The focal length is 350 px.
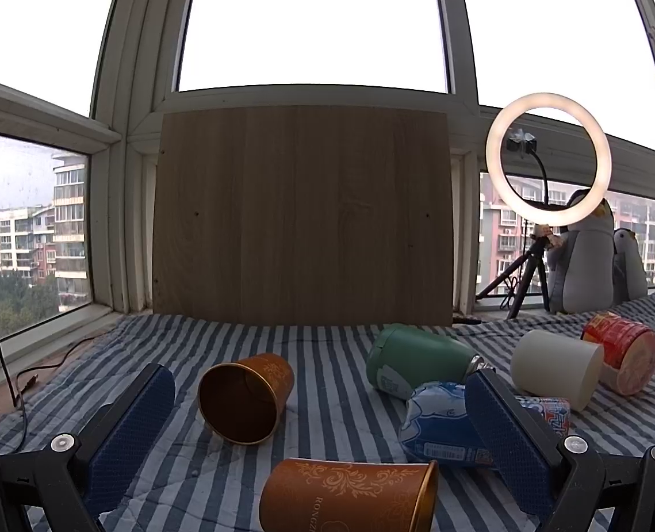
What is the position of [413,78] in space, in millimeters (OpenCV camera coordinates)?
(188, -403, 672)

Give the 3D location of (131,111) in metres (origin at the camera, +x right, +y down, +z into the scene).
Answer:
(-0.416, -0.331, 0.621)

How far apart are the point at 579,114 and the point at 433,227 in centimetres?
36.3

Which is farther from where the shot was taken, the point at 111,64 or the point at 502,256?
the point at 502,256

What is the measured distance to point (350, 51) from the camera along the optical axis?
659 millimetres

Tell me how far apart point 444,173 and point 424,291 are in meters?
0.225

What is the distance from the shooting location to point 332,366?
0.447m

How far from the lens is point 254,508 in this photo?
19.4 cm

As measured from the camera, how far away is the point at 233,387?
0.292 metres

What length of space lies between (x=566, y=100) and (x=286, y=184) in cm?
54.5

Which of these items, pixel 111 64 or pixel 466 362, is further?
pixel 111 64

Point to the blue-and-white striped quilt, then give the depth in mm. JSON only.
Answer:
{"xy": [330, 348], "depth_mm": 505}

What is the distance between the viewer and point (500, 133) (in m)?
0.594

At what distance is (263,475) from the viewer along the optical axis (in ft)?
0.759

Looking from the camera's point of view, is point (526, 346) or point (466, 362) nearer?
point (466, 362)

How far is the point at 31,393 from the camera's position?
286mm

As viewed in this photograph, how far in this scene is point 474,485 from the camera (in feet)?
0.695

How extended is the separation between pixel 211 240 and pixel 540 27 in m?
0.997
